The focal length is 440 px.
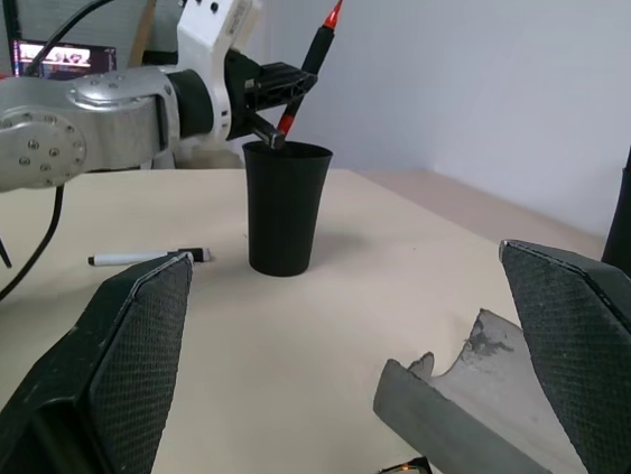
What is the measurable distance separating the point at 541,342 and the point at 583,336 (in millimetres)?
14

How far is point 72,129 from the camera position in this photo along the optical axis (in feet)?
0.842

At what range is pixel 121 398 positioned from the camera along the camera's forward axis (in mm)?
63

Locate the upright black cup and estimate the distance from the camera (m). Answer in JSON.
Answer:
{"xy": [284, 208], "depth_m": 0.385}

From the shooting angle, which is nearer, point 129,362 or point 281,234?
point 129,362

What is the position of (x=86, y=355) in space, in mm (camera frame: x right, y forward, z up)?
(-32, 60, -17)

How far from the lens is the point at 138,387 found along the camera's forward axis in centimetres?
6.8

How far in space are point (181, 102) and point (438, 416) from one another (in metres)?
0.249

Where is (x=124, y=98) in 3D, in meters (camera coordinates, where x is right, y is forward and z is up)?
(-0.119, 0.270, 0.087)

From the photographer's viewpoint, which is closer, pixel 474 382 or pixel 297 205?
pixel 474 382

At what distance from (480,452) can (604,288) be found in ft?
0.582

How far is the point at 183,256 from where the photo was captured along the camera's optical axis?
0.319ft

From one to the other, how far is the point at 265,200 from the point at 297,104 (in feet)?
0.280

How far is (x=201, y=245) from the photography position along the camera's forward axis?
17.92 inches

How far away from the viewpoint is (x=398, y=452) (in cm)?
24.1

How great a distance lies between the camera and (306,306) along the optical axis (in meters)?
0.368

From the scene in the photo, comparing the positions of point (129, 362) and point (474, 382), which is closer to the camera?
point (129, 362)

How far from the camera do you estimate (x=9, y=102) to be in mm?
241
